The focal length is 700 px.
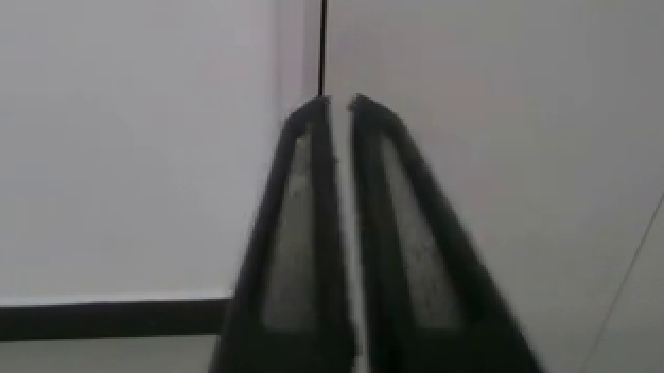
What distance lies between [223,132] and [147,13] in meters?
0.128

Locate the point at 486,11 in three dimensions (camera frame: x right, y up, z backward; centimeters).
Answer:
(7.1, 8.2, -32.3)

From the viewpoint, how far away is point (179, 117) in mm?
594

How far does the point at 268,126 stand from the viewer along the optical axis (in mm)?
607

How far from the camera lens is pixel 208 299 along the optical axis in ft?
2.430

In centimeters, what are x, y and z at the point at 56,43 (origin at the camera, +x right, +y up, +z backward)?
(-22.2, 11.5, -53.6)

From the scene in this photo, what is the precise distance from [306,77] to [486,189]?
13.3 centimetres

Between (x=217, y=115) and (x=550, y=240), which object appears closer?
(x=550, y=240)

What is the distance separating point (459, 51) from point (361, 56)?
4.8 centimetres

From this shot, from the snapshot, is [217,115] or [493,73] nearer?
[493,73]

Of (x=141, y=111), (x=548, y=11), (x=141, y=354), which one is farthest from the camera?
(x=141, y=354)

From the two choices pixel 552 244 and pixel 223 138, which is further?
pixel 223 138

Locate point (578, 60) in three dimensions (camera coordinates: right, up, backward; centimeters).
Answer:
(12.2, 6.4, -35.1)

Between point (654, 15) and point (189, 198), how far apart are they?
43.6 centimetres

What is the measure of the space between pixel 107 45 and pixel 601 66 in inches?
14.67

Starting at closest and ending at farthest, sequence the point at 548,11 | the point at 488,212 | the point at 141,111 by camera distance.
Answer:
the point at 548,11 → the point at 488,212 → the point at 141,111

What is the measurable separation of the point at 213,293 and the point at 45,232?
185 mm

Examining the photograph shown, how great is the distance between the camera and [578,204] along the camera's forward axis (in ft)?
1.369

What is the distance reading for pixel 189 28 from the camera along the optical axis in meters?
0.542

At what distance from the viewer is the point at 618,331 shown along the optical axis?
0.509 meters

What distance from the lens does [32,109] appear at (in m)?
0.570

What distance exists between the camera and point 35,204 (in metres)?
0.633

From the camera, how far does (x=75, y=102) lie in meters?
0.571
